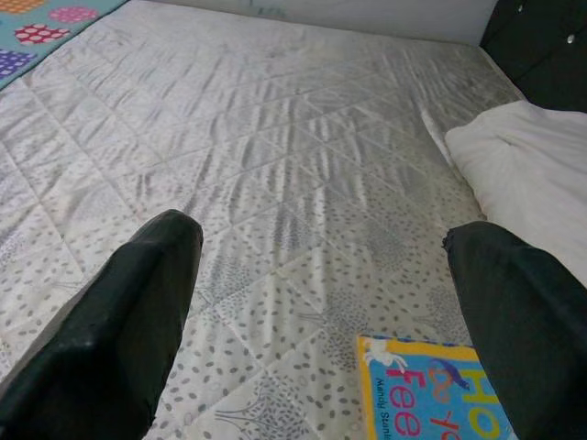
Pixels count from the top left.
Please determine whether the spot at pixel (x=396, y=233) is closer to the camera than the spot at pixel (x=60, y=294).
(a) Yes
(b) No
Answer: b
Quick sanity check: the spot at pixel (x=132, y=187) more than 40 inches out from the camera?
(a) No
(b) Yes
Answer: a
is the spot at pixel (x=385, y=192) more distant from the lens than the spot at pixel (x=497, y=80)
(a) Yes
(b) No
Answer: b
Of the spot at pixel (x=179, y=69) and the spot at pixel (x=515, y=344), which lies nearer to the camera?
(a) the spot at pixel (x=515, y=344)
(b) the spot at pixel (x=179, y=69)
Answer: a
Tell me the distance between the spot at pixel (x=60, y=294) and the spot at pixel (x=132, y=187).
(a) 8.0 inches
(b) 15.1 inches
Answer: a
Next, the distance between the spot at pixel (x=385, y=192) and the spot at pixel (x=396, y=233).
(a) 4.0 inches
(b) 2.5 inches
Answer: a
